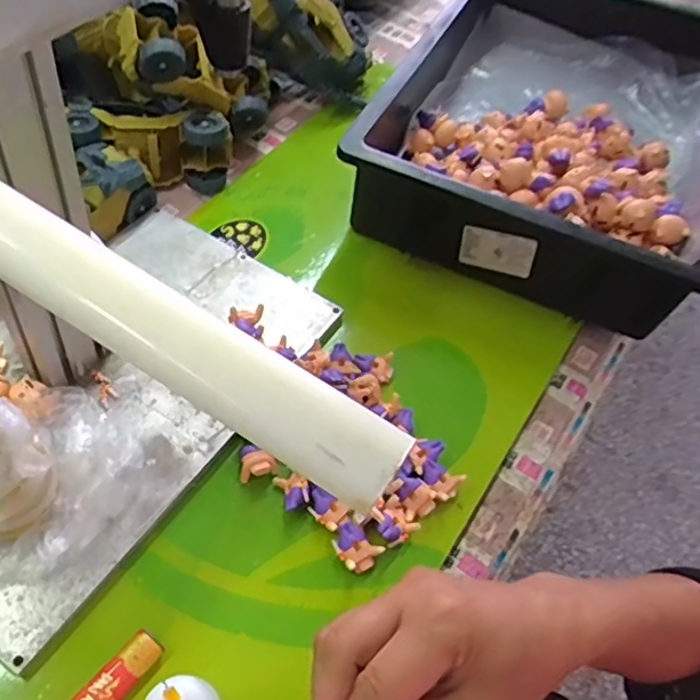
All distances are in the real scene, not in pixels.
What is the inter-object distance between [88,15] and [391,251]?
1.126 ft

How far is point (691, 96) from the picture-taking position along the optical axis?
2.443 feet

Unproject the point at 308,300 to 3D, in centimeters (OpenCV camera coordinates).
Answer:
(-3.7, -4.0, 55.2)

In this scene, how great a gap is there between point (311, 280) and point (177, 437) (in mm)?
197

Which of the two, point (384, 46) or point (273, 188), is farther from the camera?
point (384, 46)

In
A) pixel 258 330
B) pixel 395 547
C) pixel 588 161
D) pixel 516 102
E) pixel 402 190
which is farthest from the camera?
pixel 516 102

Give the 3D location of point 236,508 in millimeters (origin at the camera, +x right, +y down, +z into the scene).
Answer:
(-78, 109, 431)

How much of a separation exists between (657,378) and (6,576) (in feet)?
4.356

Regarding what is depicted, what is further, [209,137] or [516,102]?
[516,102]

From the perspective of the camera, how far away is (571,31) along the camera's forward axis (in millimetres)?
742

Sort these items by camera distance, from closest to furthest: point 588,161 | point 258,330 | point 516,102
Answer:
point 258,330 < point 588,161 < point 516,102

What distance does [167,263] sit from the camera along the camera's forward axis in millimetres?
534

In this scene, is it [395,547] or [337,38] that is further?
[337,38]

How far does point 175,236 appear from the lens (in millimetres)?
570

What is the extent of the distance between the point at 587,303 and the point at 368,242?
193 millimetres

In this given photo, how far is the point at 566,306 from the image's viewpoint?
0.577 meters

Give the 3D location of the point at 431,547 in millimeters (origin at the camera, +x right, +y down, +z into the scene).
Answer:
(53, 134, 437)

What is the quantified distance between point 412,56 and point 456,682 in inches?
21.94

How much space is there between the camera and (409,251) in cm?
60.5

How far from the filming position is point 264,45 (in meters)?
0.668

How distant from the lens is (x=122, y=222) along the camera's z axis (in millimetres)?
559

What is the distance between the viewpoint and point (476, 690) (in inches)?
10.95

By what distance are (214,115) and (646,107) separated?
452mm
